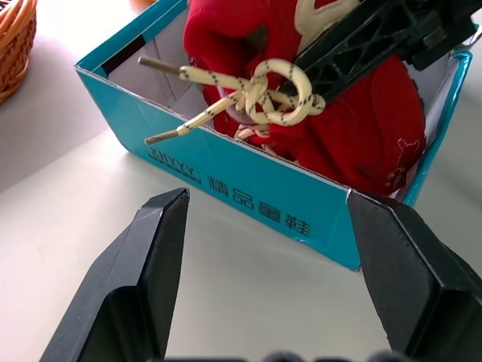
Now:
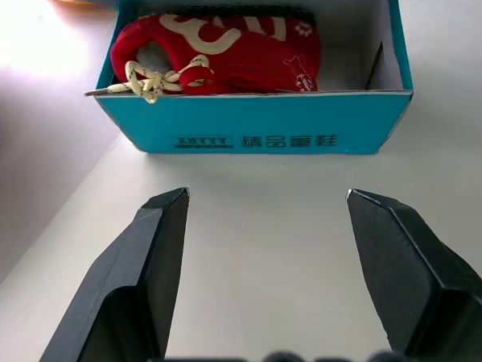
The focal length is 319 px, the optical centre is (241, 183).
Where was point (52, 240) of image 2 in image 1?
[19, 198]
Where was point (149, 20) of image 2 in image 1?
moved
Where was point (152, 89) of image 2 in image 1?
moved
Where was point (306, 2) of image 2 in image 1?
hidden
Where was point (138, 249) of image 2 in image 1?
on the gripper
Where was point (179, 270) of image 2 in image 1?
on the gripper
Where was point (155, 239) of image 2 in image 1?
on the gripper
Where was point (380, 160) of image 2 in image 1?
hidden
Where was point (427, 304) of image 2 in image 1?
on the gripper
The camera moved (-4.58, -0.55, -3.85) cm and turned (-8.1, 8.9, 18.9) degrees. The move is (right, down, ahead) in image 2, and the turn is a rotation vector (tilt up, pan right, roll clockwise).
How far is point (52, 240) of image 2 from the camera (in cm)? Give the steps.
In image 1: (19, 198)
Lens distortion: small
Without the rotation = (19, 198) rotated by (8.1, -8.9, -18.9) degrees = (-47, 241)
Disparity in x = -47 − 52 = -99 px
Pixels from centre = -47 − 241 = -288 px
Depth = (focal length × move right − pixels from centre × move ahead) ÷ disparity = (319 × (-4.58) − (-288) × (-3.85)) ÷ (-99) = (-1461.02 − 1108.8) ÷ (-99) = -2569.82 ÷ (-99) = 26.0 cm
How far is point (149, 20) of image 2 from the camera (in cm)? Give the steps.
In image 1: it moved, so can't triangulate
Depth by eye ≈ 22.3 cm
